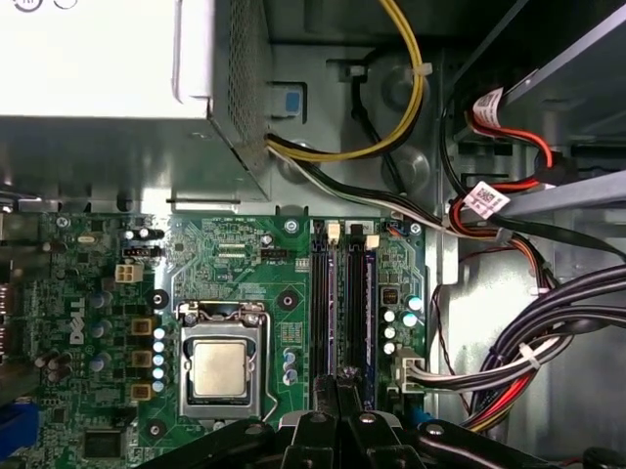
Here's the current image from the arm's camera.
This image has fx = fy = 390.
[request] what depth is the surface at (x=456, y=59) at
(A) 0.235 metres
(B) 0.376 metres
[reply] A
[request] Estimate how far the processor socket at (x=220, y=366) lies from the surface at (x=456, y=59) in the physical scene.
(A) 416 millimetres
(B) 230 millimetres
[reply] B
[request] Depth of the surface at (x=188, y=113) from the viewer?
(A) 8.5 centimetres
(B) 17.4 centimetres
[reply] A
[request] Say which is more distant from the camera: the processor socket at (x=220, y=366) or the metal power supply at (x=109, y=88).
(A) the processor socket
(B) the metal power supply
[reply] A
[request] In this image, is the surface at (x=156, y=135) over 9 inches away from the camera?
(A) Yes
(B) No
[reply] B
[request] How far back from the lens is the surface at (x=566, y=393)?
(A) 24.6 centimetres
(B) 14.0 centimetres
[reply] A
